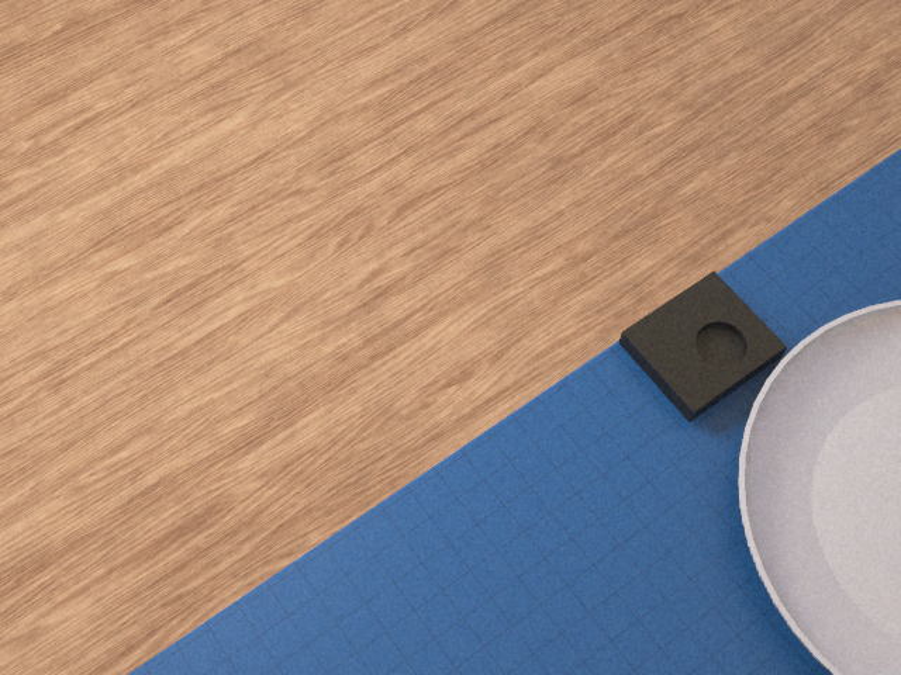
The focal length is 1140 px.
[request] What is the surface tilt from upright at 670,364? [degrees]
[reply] approx. 90°
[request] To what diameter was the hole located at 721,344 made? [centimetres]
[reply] approx. 3.0 centimetres
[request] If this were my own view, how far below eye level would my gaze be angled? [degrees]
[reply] approx. 62°
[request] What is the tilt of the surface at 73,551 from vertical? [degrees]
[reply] approx. 90°
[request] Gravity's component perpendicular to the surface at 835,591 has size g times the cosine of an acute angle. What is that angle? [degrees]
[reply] approx. 13°
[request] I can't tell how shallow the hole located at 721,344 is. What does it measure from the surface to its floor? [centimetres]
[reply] approx. 0.6 centimetres
